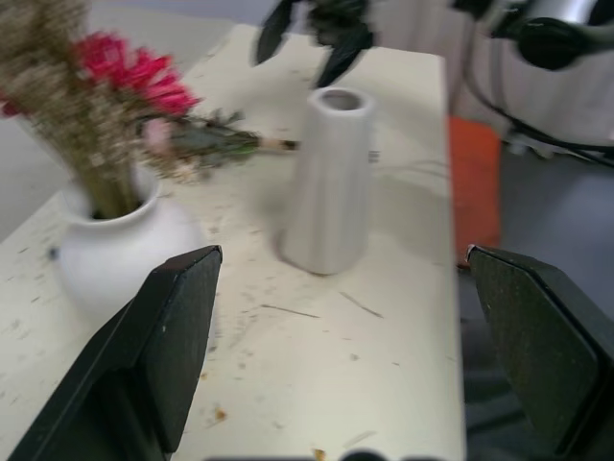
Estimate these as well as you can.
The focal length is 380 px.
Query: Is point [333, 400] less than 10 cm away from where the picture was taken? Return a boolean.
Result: false
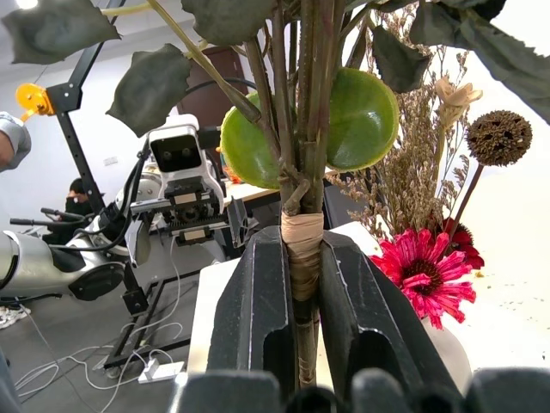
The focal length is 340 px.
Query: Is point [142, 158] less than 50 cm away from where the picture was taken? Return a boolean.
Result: true
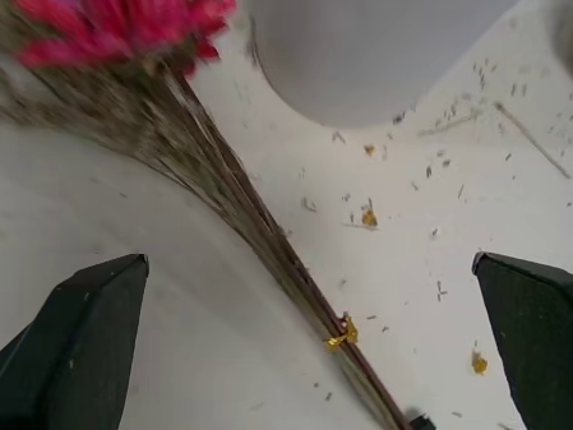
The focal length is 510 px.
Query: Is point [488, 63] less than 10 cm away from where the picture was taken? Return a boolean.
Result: false
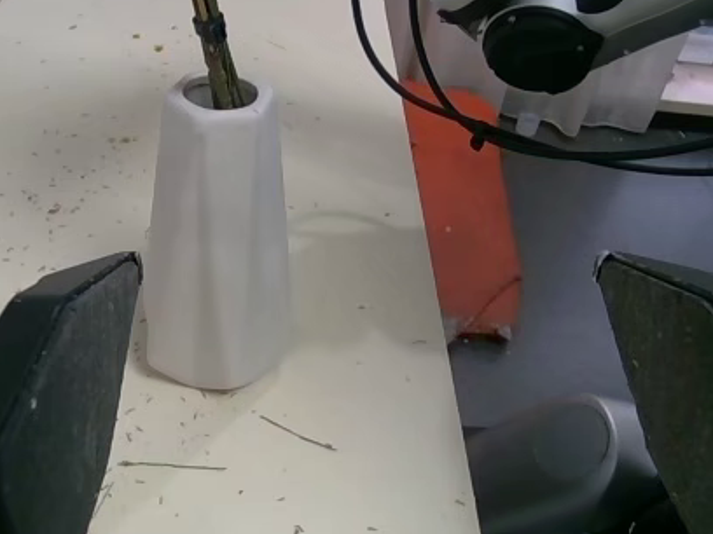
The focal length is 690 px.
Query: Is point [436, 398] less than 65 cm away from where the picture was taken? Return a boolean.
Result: true
